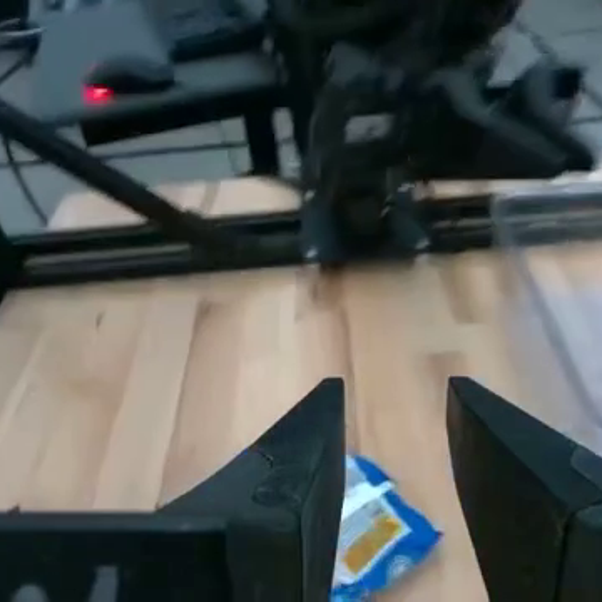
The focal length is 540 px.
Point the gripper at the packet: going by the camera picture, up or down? down
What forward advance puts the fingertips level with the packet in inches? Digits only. 6.1
